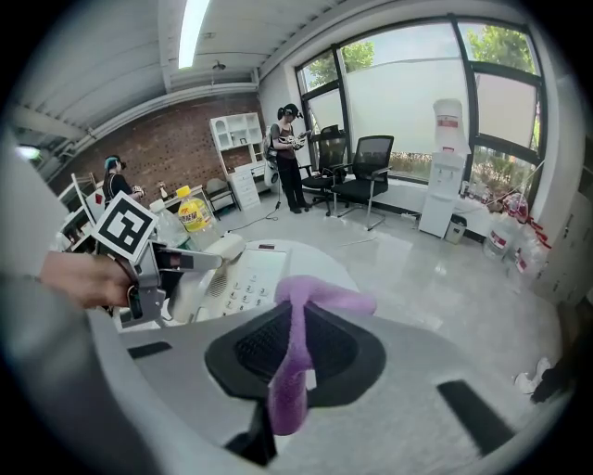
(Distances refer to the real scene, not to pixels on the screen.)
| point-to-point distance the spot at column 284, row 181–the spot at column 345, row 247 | 1.25 m |
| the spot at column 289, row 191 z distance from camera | 2.03 m |
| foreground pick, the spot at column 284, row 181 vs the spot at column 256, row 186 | the spot at column 284, row 181 |
